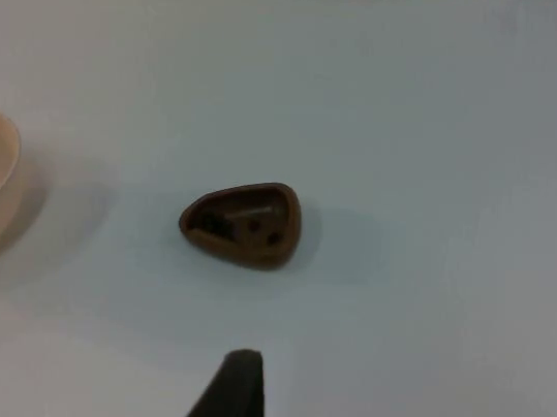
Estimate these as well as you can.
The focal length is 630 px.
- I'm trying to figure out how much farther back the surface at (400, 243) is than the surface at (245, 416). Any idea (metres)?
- ~0.392 m
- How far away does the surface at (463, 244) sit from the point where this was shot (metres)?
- ~0.479 m
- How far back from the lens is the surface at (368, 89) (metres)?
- ~0.609 m
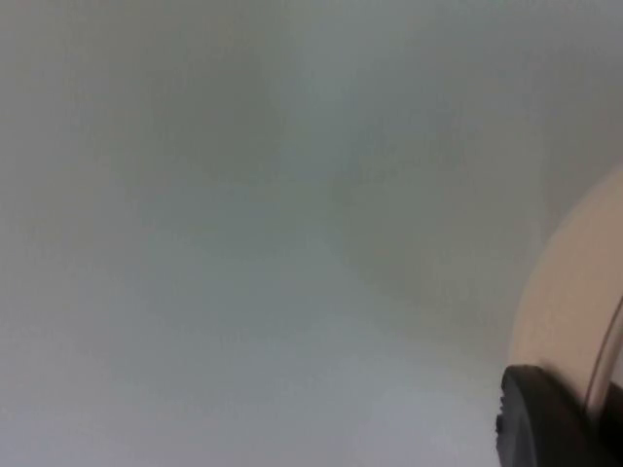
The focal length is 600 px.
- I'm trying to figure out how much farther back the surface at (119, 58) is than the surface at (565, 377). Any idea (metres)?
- ~0.107 m
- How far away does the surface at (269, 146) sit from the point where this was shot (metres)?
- ~0.221 m
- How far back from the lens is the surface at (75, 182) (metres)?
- ~0.221 m
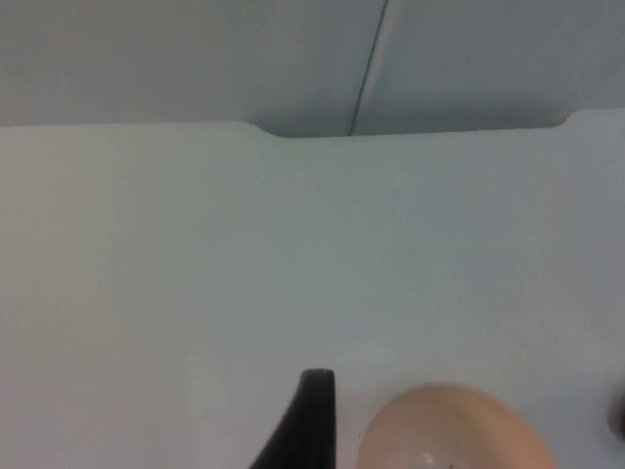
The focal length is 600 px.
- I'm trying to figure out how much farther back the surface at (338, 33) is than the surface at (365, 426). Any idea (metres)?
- ~0.098 m
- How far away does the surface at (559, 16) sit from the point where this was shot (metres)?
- ~0.623 m
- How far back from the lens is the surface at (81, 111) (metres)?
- ~0.603 m
